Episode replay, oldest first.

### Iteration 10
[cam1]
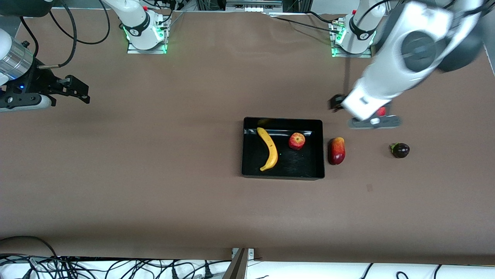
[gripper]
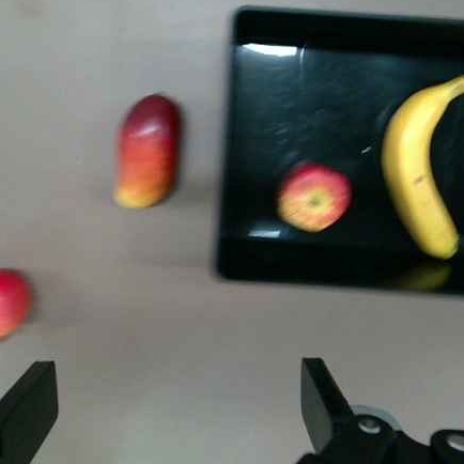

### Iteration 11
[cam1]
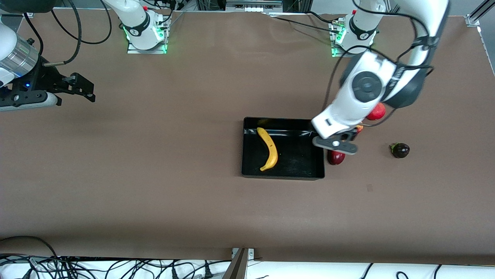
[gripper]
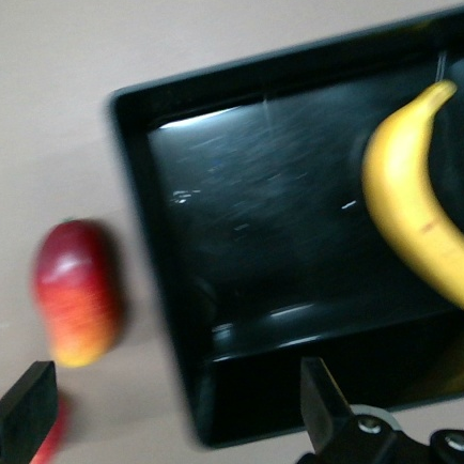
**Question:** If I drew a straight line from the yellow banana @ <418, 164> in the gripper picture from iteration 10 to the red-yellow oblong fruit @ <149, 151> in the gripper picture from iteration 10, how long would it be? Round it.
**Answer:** 27 centimeters


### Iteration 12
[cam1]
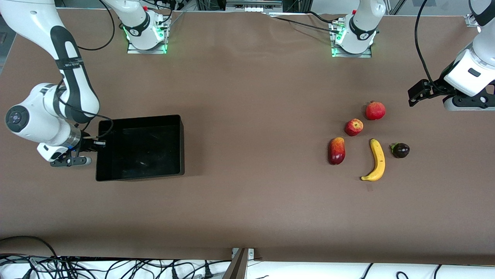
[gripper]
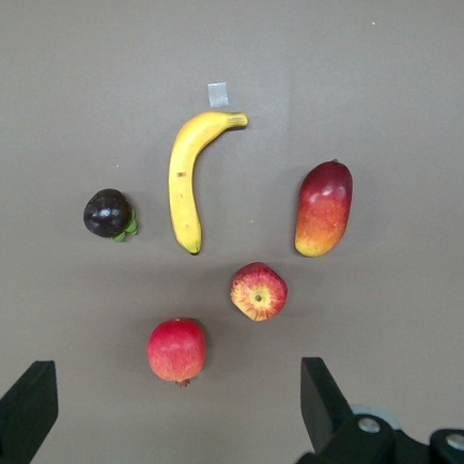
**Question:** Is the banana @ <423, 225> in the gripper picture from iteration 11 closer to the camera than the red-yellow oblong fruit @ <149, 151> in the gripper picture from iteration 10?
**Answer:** yes

